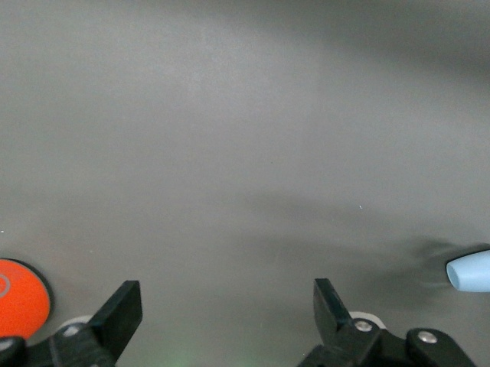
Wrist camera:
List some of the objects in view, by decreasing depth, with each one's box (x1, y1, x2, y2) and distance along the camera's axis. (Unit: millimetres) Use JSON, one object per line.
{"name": "orange round object", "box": [0, 259, 51, 339], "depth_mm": 565}
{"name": "light blue plastic cup", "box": [446, 250, 490, 292], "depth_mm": 524}

